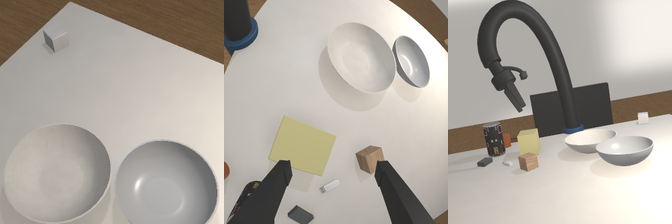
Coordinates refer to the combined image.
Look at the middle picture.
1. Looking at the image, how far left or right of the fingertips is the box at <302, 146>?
Close to 1.7 in to the left.
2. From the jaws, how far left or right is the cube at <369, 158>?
Just about 2.9 in to the right.
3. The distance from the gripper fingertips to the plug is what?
Estimated at 7.5 in.
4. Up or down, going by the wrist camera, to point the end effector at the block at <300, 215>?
Down, toward the block at <300, 215>.
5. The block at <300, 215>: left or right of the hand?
The answer is left.
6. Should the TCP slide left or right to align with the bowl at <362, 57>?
Right, I think.
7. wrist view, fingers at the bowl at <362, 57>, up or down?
Up, toward the bowl at <362, 57>.
